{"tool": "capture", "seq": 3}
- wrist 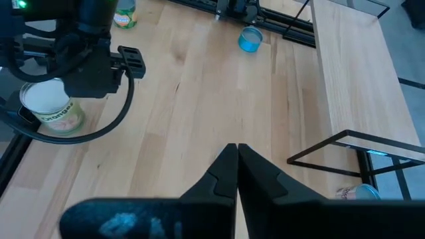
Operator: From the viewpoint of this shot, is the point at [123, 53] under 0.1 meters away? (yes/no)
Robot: no
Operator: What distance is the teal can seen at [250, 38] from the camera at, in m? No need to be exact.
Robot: 0.59
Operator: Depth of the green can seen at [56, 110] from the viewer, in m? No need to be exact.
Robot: 0.32
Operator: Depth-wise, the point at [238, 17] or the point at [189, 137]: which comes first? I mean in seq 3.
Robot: point at [189, 137]
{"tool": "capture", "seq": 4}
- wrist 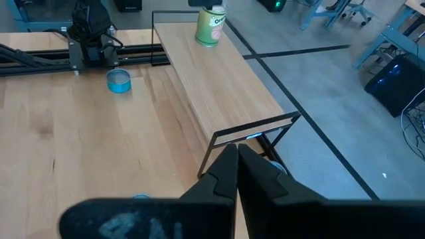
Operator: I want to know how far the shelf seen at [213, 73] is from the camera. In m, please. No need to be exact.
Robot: 0.51
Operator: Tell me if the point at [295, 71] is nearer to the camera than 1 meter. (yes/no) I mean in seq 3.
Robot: yes
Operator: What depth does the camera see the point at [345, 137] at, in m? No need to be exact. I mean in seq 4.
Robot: 1.98
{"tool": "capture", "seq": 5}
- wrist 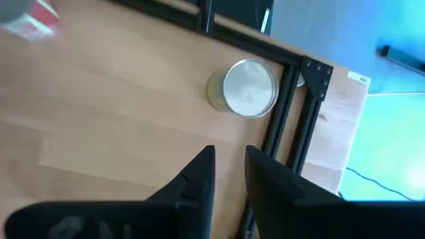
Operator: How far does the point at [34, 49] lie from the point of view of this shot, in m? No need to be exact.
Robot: 0.28
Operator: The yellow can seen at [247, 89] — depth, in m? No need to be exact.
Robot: 0.24
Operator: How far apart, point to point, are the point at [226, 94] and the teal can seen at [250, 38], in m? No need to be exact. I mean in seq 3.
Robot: 0.19
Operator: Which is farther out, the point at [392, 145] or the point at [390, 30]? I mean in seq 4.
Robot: point at [390, 30]
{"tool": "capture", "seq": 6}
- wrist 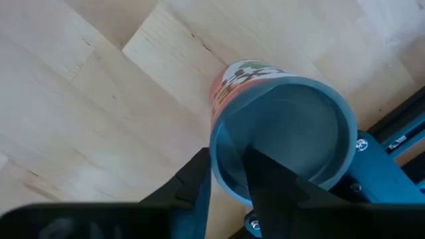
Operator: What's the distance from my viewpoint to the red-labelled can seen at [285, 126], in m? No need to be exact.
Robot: 0.10
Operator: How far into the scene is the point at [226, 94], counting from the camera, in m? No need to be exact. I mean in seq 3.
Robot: 0.53
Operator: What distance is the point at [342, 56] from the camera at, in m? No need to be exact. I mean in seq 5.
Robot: 1.20
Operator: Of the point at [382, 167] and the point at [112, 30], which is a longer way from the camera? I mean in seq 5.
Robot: point at [382, 167]
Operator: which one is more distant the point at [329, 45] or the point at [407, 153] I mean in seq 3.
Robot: point at [329, 45]
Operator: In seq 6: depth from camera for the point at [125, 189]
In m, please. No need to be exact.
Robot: 0.20
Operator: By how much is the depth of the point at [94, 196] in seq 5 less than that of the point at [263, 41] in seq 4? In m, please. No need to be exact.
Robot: 2.47
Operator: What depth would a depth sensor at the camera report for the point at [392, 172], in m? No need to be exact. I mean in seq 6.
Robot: 0.15
